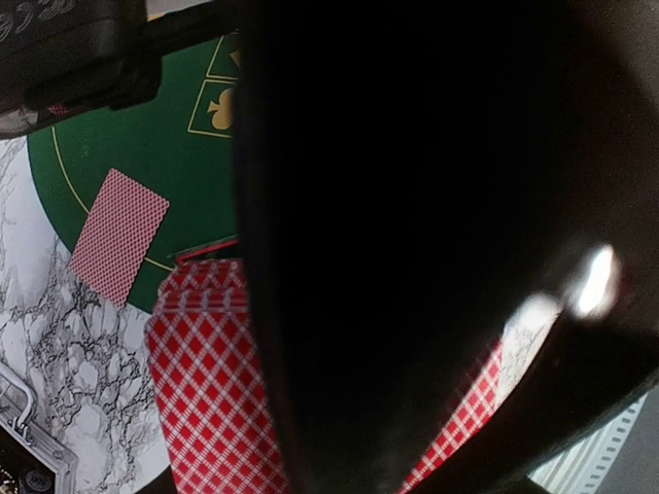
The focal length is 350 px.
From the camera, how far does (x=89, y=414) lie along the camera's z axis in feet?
0.73

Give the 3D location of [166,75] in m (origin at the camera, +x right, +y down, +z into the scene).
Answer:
(-0.132, -0.139, 0.224)

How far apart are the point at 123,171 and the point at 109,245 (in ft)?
0.18

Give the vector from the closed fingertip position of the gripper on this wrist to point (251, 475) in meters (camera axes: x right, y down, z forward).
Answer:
(-0.016, -0.013, -0.040)

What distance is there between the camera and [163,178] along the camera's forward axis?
22.4 centimetres

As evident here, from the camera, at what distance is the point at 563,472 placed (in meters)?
0.23

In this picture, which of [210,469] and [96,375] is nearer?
[210,469]

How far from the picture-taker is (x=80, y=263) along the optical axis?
0.725 feet

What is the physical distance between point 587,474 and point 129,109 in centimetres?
53.2

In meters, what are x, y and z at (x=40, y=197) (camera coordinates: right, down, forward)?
(-0.253, -0.049, 0.221)

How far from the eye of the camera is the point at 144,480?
224 mm

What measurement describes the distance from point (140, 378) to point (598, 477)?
0.44 meters

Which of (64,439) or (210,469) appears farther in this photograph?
(64,439)

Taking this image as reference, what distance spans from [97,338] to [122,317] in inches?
1.28

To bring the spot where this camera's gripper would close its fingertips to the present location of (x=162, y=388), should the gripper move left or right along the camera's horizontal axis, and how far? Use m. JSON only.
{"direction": "left", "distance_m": 0.030}

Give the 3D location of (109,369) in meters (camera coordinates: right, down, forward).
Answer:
(-0.178, 0.091, 0.224)

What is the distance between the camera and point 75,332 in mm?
223

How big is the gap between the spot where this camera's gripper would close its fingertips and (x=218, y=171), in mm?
190

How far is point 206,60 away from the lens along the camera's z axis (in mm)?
225

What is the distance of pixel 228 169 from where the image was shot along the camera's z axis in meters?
0.23

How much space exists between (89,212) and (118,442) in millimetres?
191

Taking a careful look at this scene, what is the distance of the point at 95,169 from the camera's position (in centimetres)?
22.2

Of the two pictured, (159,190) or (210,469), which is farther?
(159,190)

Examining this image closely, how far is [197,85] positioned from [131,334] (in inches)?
7.59

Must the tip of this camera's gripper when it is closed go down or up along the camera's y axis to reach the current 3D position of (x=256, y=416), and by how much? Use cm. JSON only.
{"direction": "up", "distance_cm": 2.6}
